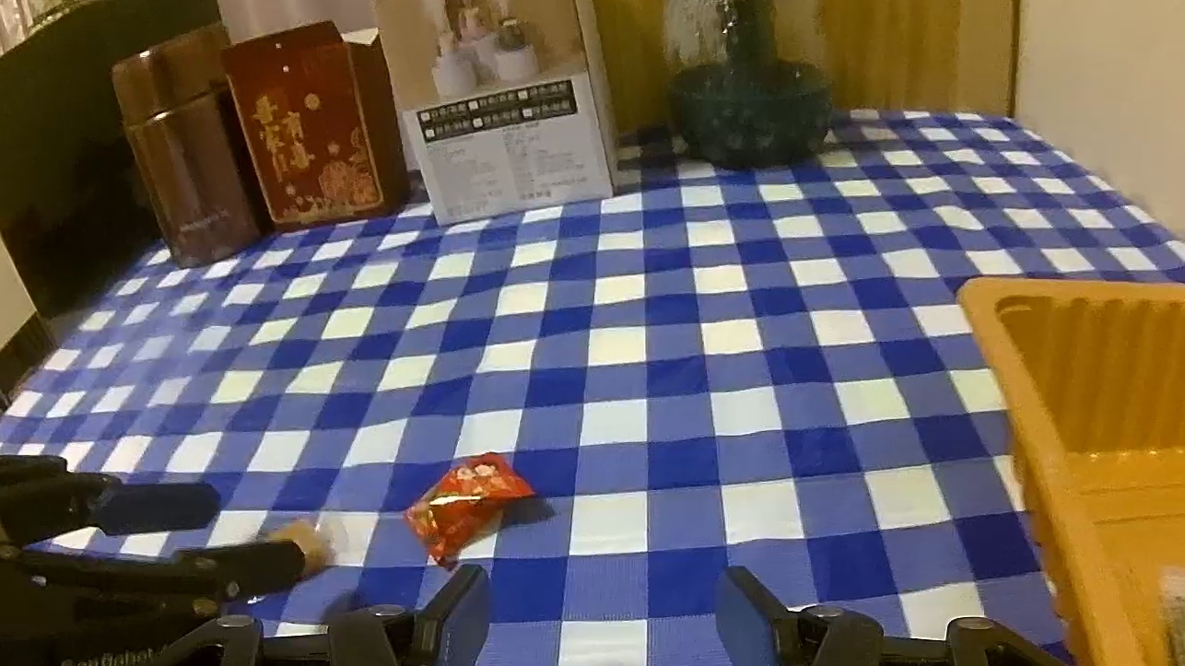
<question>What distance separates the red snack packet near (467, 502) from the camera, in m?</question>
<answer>about 0.24m</answer>
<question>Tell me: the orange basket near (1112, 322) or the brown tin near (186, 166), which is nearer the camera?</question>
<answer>the orange basket</answer>
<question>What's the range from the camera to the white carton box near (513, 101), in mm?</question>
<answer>about 422mm</answer>
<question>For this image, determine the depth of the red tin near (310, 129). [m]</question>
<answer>about 0.46m</answer>
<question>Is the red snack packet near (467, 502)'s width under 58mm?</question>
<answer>yes</answer>
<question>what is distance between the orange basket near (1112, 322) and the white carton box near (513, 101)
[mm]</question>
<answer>about 373mm</answer>
